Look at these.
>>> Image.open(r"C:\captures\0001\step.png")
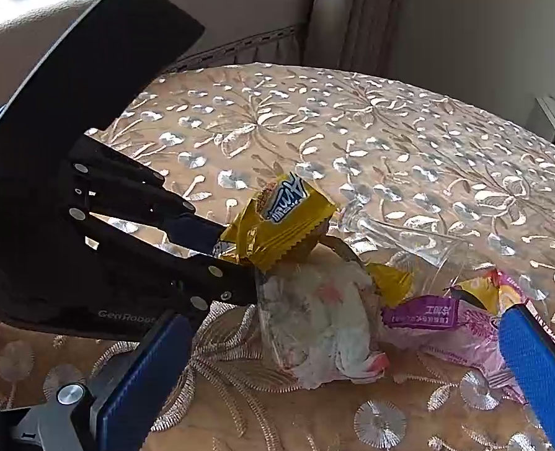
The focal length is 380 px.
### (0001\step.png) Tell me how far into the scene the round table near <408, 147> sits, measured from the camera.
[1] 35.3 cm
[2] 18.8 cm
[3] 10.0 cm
1

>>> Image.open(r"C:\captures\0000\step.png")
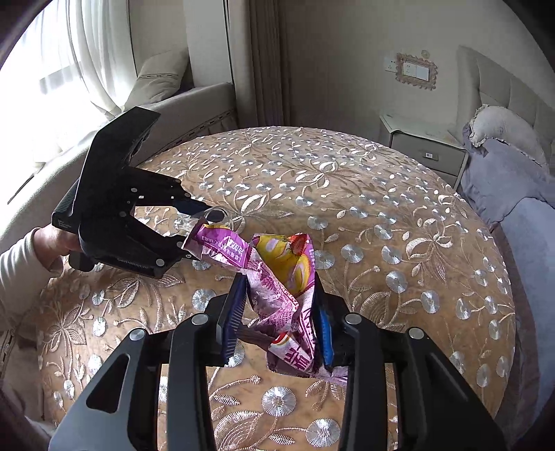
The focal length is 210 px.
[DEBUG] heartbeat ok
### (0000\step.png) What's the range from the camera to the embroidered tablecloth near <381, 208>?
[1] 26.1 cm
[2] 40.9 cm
1

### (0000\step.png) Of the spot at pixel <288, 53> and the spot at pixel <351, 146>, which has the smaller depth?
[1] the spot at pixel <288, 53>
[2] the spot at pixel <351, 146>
2

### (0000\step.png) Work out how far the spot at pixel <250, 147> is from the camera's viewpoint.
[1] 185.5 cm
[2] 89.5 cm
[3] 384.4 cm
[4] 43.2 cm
4

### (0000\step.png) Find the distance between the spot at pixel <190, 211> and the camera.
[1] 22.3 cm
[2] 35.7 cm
1

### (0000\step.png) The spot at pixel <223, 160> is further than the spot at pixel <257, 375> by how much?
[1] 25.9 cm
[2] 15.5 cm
1

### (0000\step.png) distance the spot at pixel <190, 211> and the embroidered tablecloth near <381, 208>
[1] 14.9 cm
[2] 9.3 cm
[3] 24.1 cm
3

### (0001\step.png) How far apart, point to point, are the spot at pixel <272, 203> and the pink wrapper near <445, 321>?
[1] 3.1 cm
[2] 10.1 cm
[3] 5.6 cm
2

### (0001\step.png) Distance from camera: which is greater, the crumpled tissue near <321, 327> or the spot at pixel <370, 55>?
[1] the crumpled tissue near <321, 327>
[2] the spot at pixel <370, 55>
2

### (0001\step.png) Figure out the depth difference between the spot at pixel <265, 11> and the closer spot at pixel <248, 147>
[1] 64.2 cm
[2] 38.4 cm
2

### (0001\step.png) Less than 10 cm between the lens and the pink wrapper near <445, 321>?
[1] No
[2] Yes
1

